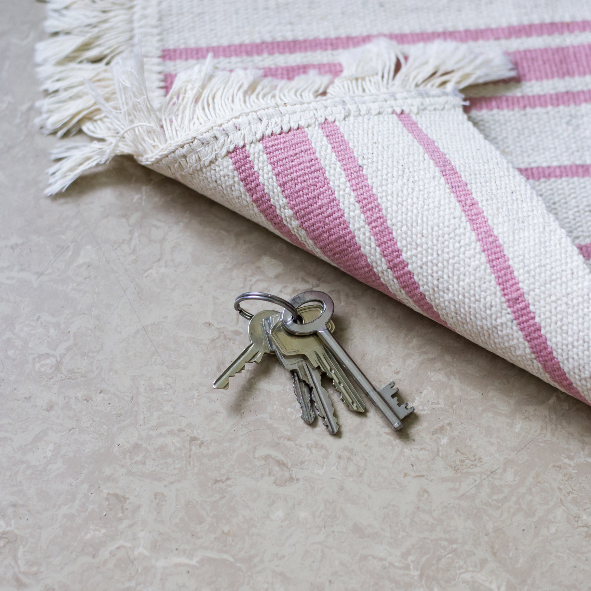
distance from camera to the skeleton key seen at (343, 357) = 381 millimeters.
distance from camera to the bunch of key seen at (309, 357) = 384 millimeters.
distance from camera to the key blade seen at (319, 396) = 380 millimeters.
distance from camera to the metal key ring seen at (262, 298) = 375 millimeters.
distance from camera to the spot at (421, 361) = 389 millimeters.
distance from camera to the spot at (39, 187) = 423 millimeters.
distance between the key blade seen at (319, 396) and the spot at (582, 522) = 121 millimeters.
